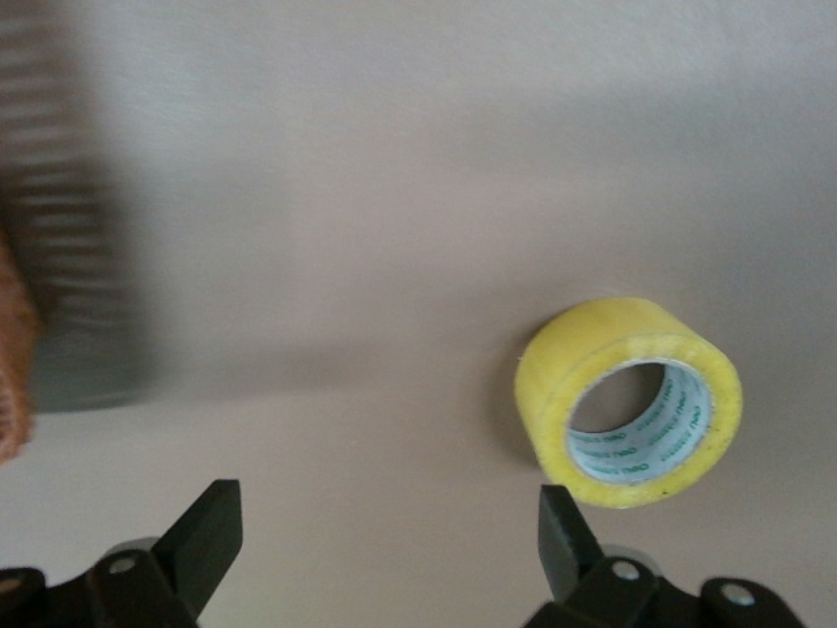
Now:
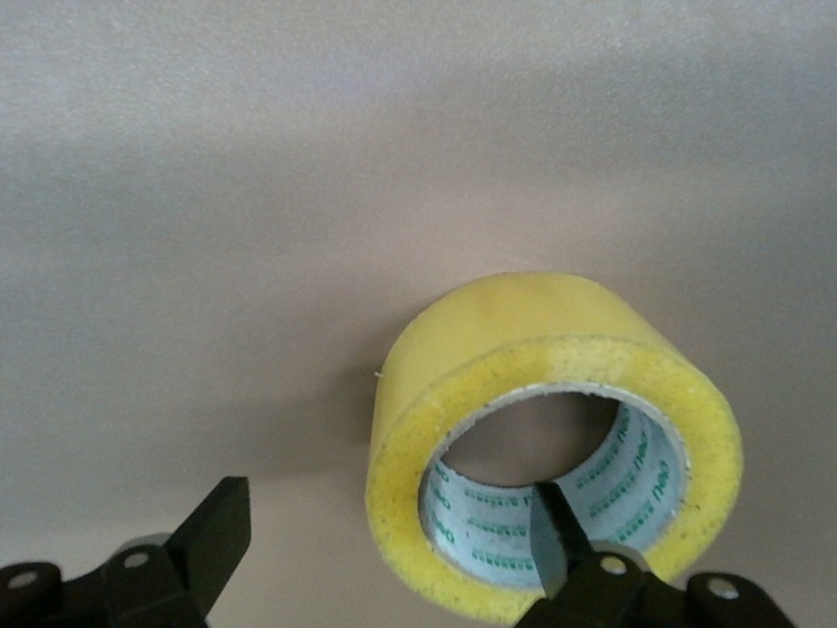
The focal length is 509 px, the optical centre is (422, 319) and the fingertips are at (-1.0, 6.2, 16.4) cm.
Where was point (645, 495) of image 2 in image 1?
[685, 427]
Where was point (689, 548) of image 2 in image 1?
[712, 456]
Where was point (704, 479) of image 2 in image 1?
[721, 413]
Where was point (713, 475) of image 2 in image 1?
[726, 411]
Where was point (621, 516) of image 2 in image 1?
[670, 442]
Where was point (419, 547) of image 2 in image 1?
[569, 469]
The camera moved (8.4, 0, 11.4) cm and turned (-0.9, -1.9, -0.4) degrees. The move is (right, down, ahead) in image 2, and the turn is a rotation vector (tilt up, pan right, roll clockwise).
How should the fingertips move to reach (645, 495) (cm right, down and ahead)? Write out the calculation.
Same point in image 1: (685, 427)
Lens distortion: small
Without the rotation = (685, 427) rotated by (0.9, 1.9, 0.4) degrees = (705, 422)
Disparity in y = 422 − 495 = -73 px
Pixels from centre = 422 − 319 = 103 px
Depth = (focal length × move down − pixels from centre × move ahead) / disparity = (509 × 0 − 103 × 11.4) / (-73) = (0 − 1174.2) / (-73) = -1174.2 / (-73) = 16.1 cm
Right of the camera = (x − centre x) × depth / focal length = (645 − 422) × 16.1 / 509 = 7.1 cm
Down from the camera = (y − centre y) × depth / focal length = (495 − 319) × 16.1 / 509 = 5.6 cm
From the fingertips = (right, down, depth) − fingertips = (7.1, 5.6, 16.1) − (-1.0, 6.2, 16.4) = (8.1, -0.6, -0.3) cm
If I closed now, would that point be between the fingertips? no
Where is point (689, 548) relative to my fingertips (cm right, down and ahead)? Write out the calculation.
Same point in image 1: (712, 456)
Lens distortion: small
Without the rotation = (712, 456) rotated by (0.9, 1.9, 0.4) degrees = (733, 452)
Disparity in y = 452 − 548 = -96 px
Pixels from centre = 452 − 319 = 133 px
Depth = (focal length × move down − pixels from centre × move ahead) / disparity = (509 × 0 − 133 × 11.4) / (-96) = (0 − 1516.2) / (-96) = -1516.2 / (-96) = 15.8 cm
Right of the camera = (x − centre x) × depth / focal length = (689 − 422) × 15.8 / 509 = 8.3 cm
Down from the camera = (y − centre y) × depth / focal length = (548 − 319) × 15.8 / 509 = 7.1 cm
From the fingertips = (right, down, depth) − fingertips = (8.3, 7.1, 15.8) − (-1.0, 6.2, 16.4) = (9.3, 0.9, -0.6) cm
If I closed now, would that point be between the fingertips? no
